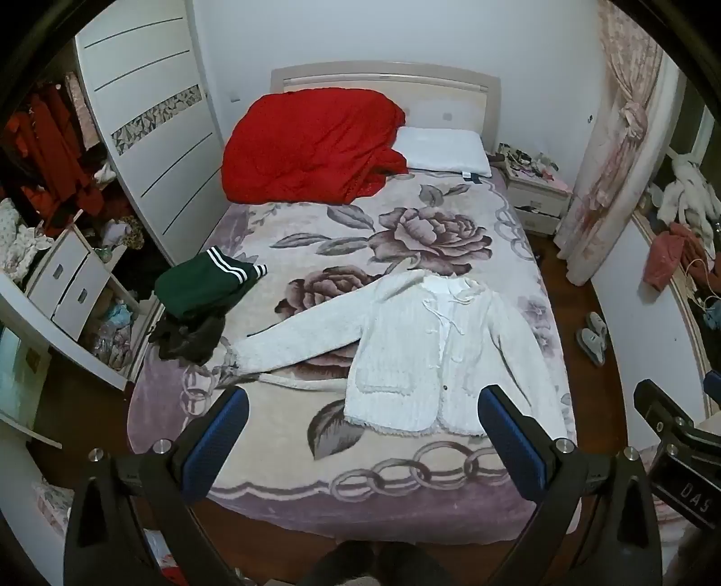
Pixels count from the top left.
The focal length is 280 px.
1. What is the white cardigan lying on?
The bed
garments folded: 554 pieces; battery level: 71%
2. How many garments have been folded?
554 pieces
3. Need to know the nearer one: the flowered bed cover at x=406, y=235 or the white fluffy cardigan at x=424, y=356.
The white fluffy cardigan.
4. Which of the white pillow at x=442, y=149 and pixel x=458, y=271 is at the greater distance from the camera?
The white pillow at x=442, y=149.
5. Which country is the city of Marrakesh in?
Morocco
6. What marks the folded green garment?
It has white stripes along its edge.
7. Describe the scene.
A bedroom is seen from the foot of a bed, with clothes laid out on it and bedding near the headboard. An open wardrobe full of clothes stands on the left, and a curtained window is on the right. Two dark gripper arms reach in from the bottom.
